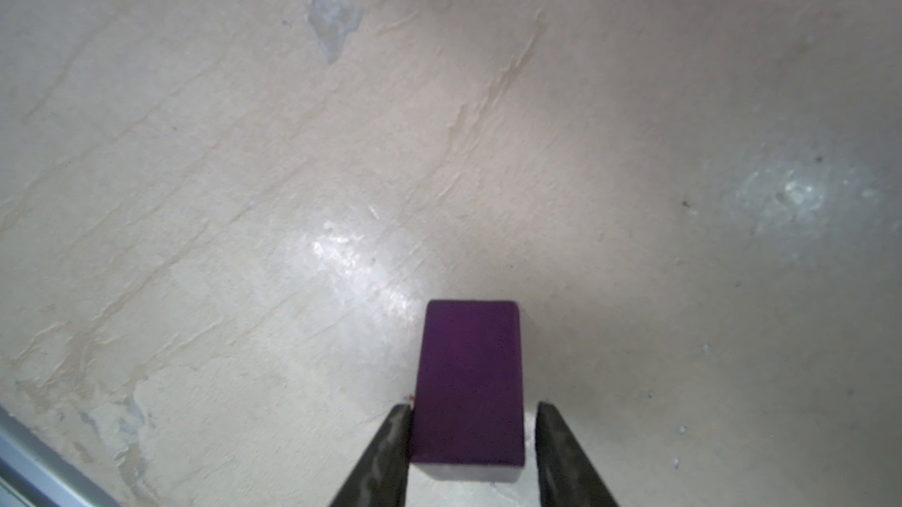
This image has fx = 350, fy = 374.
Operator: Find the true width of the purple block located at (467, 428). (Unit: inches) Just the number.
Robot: 1.1
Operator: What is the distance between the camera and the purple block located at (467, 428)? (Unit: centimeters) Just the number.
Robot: 8.8
